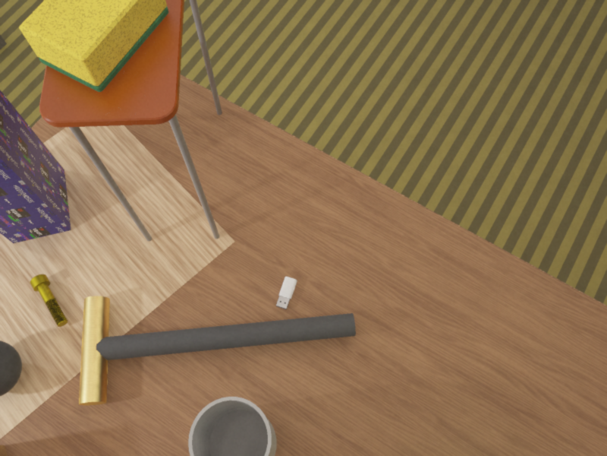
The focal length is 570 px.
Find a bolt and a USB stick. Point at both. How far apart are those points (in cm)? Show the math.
Bolt: pixel (48, 298), depth: about 62.7 cm
USB stick: pixel (286, 292), depth: about 63.8 cm
Difference across the image: about 26.0 cm
Depth difference = 63.8 - 62.7 = 1.1 cm
Straight-line distance = sqrt(difference across the image^2 + depth difference^2) = sqrt(26.0^2 + 1.1^2) = 26.0 cm
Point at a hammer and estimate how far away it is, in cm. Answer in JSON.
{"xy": [185, 341], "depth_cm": 59.9}
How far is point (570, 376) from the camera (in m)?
0.610
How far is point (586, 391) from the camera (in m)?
0.604
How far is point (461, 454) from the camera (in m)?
0.580
